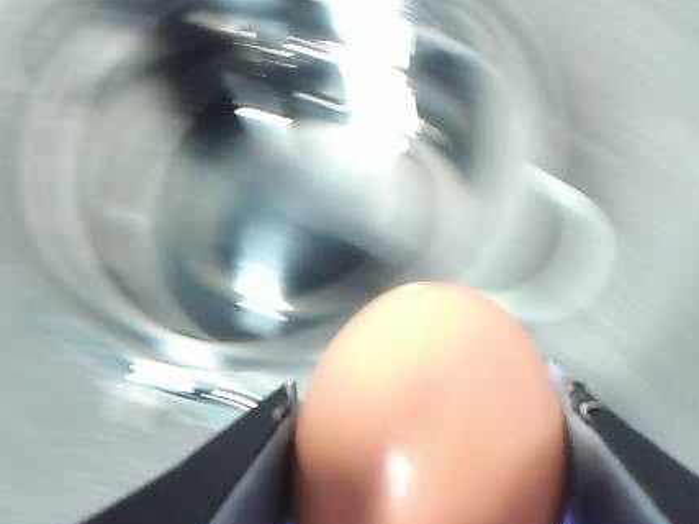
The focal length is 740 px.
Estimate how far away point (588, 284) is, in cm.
44.9
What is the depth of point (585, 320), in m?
0.441
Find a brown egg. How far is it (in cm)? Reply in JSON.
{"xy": [429, 480], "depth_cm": 9.3}
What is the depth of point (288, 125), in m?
0.417
